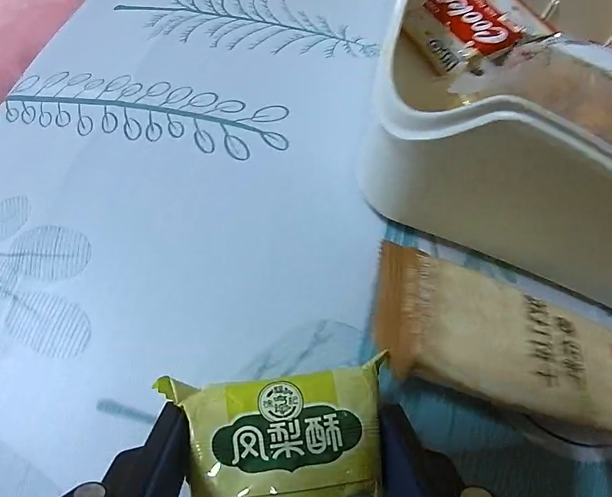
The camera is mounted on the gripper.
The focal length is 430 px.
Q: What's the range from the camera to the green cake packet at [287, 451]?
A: About 98 mm
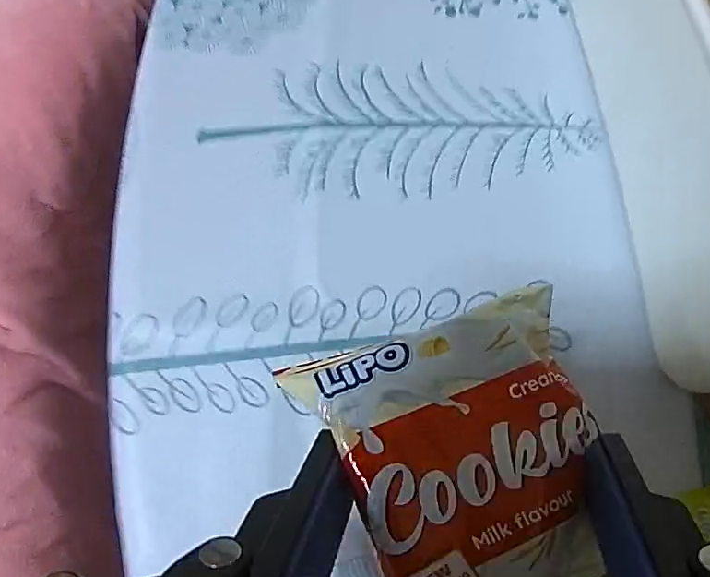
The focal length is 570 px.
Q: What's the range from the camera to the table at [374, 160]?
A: About 210 mm
